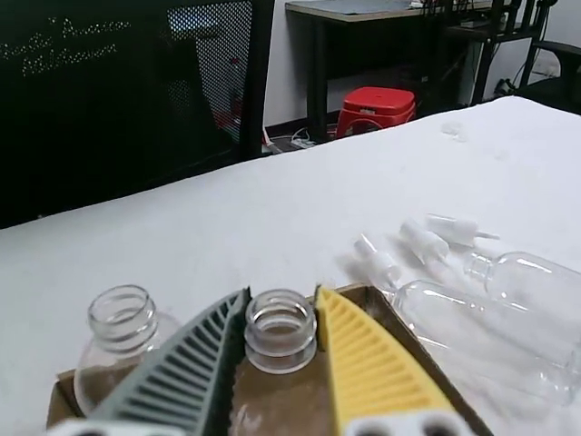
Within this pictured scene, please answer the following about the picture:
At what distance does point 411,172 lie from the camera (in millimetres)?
505

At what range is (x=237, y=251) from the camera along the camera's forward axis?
1.215 feet

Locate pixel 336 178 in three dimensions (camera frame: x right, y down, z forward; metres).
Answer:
(0.055, -0.049, 0.495)

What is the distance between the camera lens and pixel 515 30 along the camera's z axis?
1.731 m

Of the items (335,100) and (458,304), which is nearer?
(458,304)

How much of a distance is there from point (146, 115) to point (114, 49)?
8.3 centimetres

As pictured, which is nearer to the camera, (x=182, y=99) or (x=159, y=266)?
(x=159, y=266)

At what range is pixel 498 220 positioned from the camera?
405mm

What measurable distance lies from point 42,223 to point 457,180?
45.5 centimetres

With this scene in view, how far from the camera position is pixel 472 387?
0.815 feet

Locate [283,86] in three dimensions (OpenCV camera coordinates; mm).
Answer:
(-40, -702, 2175)

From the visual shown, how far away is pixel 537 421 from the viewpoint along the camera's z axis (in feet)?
0.751

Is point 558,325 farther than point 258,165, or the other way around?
point 258,165

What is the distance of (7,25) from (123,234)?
233mm

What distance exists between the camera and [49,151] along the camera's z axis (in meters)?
0.481

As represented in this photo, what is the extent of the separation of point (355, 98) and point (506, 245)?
160.0 cm

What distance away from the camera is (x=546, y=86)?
4.696 ft
